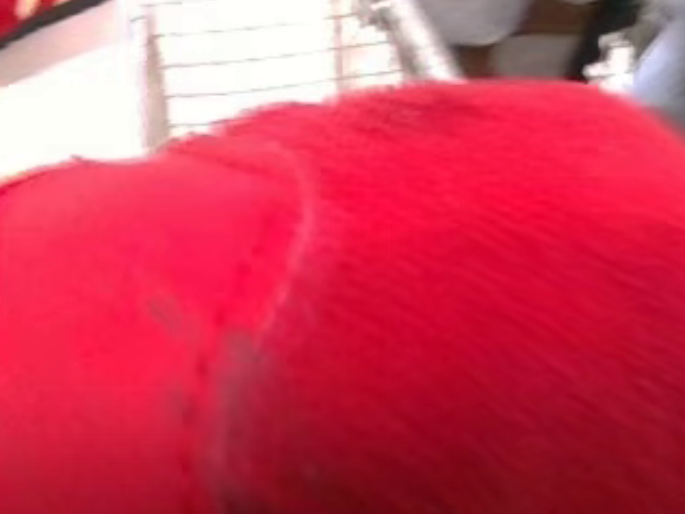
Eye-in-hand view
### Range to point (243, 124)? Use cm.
7.0 centimeters.

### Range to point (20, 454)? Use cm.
5.6 centimeters.

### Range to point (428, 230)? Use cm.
6.1 centimeters.

